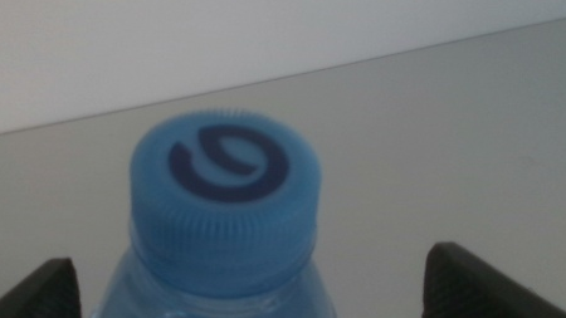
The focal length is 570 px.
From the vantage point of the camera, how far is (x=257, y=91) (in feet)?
1.343

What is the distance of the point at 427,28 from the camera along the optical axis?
46.1cm

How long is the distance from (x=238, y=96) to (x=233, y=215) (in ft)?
0.384

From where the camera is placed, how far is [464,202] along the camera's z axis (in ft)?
1.131

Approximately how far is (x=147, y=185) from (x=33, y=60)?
98 mm

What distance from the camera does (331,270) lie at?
0.962 feet

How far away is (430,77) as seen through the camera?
45.9 cm

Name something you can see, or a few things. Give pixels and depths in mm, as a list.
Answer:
- blue ribbed cap (225, 199): 324 mm

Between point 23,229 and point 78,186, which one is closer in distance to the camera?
point 23,229

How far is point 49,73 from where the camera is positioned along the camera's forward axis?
32.8cm

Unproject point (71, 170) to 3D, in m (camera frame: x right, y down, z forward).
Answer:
(-0.124, 0.007, 0.326)

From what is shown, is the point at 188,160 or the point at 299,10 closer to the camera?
the point at 188,160

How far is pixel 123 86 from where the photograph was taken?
0.359 m

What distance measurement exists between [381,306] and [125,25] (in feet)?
0.697

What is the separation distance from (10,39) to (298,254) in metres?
0.196

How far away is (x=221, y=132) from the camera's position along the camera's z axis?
0.370m

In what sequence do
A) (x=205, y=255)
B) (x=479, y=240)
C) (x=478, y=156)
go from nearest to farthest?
(x=205, y=255) → (x=479, y=240) → (x=478, y=156)

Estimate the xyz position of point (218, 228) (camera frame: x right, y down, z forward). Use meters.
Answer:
(-0.035, 0.038, 0.307)
